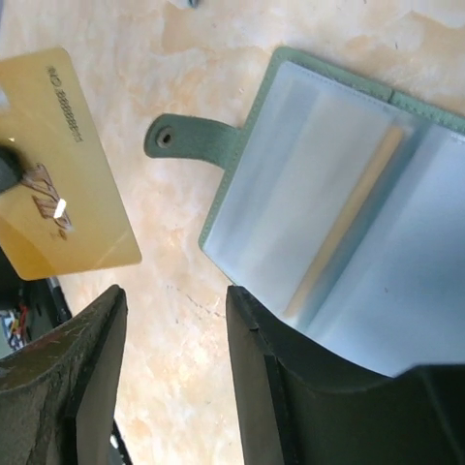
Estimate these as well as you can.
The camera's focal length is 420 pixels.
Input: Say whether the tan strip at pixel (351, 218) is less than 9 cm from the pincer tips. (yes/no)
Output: Yes.
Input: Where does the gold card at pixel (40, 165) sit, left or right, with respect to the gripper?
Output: Left.
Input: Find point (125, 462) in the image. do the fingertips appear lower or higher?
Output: Higher.
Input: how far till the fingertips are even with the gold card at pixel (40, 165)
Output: About 0.030 m.
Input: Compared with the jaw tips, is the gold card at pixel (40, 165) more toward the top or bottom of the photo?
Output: Top.
